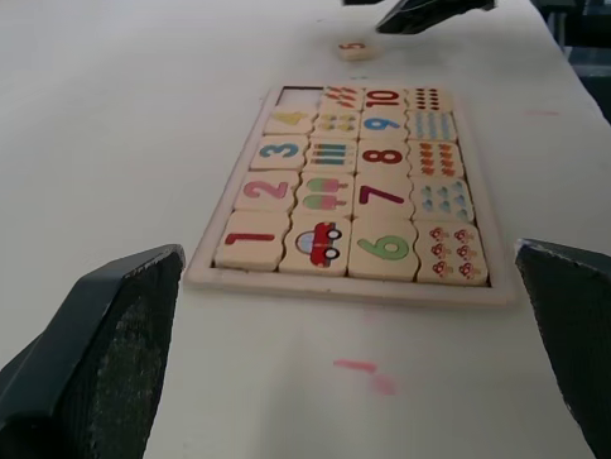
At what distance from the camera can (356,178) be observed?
25.5cm

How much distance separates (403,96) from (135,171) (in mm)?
179

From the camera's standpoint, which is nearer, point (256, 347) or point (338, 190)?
point (256, 347)

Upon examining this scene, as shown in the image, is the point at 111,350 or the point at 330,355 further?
the point at 330,355

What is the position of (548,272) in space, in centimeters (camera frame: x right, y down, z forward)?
(4.6, 0.8, 9.2)

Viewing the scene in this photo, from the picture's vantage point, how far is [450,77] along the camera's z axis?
360mm

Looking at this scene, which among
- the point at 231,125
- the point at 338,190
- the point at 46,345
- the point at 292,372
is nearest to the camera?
the point at 46,345

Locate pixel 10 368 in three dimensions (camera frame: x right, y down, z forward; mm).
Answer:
(-37, 17, 62)

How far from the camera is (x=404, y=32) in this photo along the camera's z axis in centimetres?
38.8

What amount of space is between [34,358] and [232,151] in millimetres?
238

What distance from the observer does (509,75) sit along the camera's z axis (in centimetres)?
36.0

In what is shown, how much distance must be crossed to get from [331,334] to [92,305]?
0.13 m

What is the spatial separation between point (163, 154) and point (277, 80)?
0.12m

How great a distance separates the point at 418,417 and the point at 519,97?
253 millimetres

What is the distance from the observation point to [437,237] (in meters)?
0.22

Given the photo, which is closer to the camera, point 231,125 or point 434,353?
point 434,353

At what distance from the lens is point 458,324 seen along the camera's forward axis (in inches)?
7.47

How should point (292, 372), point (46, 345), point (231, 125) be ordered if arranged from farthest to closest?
1. point (231, 125)
2. point (292, 372)
3. point (46, 345)

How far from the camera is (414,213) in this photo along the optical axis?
9.13 inches

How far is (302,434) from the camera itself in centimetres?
15.8

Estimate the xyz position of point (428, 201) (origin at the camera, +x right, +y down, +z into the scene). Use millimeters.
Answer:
(60, -14, 238)

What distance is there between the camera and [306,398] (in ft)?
0.55
